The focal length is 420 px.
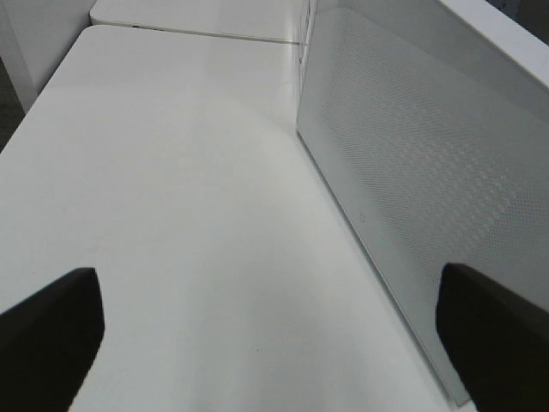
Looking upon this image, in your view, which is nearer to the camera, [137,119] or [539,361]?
[539,361]

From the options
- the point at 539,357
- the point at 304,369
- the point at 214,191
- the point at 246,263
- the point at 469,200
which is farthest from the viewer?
the point at 214,191

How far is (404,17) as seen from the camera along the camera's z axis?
1.030ft

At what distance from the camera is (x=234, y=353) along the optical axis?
367 mm

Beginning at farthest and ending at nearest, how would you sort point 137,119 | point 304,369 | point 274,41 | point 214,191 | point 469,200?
point 274,41 > point 137,119 > point 214,191 > point 304,369 > point 469,200

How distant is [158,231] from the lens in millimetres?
448

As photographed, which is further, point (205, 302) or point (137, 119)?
point (137, 119)

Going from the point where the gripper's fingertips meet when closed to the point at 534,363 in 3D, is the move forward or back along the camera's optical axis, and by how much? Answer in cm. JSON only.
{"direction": "back", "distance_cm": 3.8}

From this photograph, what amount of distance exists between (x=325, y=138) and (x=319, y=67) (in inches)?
3.12

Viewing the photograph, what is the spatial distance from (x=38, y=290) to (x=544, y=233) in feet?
1.332

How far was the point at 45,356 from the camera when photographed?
0.303 ft

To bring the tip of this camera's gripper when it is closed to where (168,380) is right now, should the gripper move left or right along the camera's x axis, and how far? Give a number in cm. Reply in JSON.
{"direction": "left", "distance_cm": 8.5}

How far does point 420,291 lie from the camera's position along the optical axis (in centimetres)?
36.8

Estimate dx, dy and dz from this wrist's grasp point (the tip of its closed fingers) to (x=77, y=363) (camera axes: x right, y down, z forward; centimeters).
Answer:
(-4.8, 1.2, -1.5)

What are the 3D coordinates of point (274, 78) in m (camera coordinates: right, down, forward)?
(0.002, -0.169, 0.658)

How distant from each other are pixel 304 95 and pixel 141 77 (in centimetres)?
26.4

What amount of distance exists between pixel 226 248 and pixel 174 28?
472 millimetres

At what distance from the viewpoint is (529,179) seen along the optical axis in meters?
0.241

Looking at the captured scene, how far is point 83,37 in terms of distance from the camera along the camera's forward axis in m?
0.703

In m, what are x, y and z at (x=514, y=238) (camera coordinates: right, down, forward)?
(0.146, 0.031, 0.259)

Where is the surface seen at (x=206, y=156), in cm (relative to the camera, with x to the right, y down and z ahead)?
(-8.4, -3.8, 53.1)

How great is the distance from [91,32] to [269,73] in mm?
313

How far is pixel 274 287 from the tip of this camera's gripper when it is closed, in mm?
300

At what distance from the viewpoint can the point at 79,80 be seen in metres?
0.621

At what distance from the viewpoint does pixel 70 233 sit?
1.442 feet

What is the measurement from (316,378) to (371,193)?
0.173m

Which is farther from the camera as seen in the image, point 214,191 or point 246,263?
point 214,191
